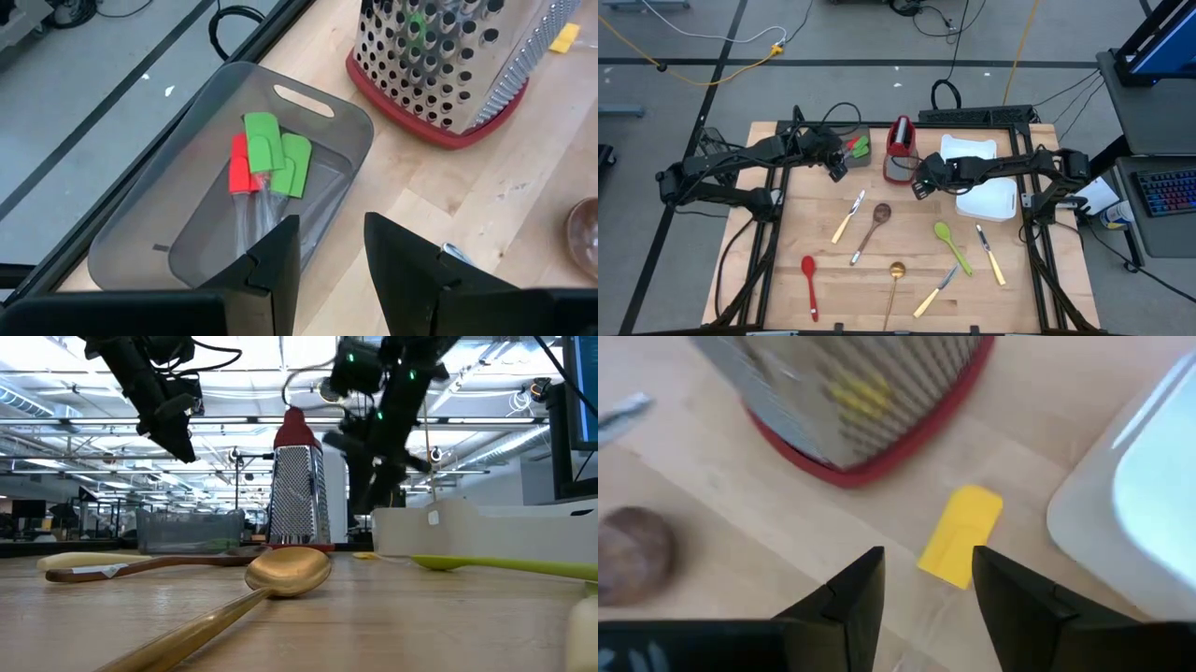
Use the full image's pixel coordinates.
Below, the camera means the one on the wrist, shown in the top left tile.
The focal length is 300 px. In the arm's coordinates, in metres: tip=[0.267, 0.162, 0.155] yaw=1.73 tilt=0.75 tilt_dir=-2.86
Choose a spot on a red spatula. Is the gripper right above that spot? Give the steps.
Red spatula: pixel (241, 168)
Where the gripper would land: (336, 265)
Gap right in the picture ≈ -0.082 m
Gap up in the picture ≈ 0.085 m
Picture right, in the arm's axes = (cos(yaw), sin(yaw)) = (cos(1.73), sin(1.73)) = (-0.159, 0.987)
Picture up, in the arm's axes = (-sin(yaw), cos(yaw)) = (-0.987, -0.159)
Move = gap right × picture right + gap up × picture up = -0.082 × (-0.159, 0.987) + 0.085 × (-0.987, -0.159) = (-0.071, -0.094) m
Target = tip + move = (0.267, 0.162) + (-0.071, -0.094) = (0.196, 0.068) m
Distance to move = √((-0.071)² + (-0.094)²) = 0.118 m
Lined up (within 0.02 m)? 0.118 ≥ 0.02, so no
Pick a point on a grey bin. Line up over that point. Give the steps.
Grey bin: pixel (122, 244)
Where the gripper would land: (336, 265)
Gap right in the picture ≈ -0.203 m
Gap up in the picture ≈ 0.022 m
Picture right, in the arm's axes = (cos(yaw), sin(yaw)) = (cos(1.73), sin(1.73)) = (-0.159, 0.987)
Picture up, in the arm's axes = (-sin(yaw), cos(yaw)) = (-0.987, -0.159)
Move = gap right × picture right + gap up × picture up = -0.203 × (-0.159, 0.987) + 0.022 × (-0.987, -0.159) = (0.011, -0.204) m
Target = tip + move = (0.267, 0.162) + (0.011, -0.204) = (0.278, -0.042) m
Distance to move = √(0.011² + (-0.204)²) = 0.204 m
Already lined up (within 0.02 m)? 0.204 ≥ 0.02, so no
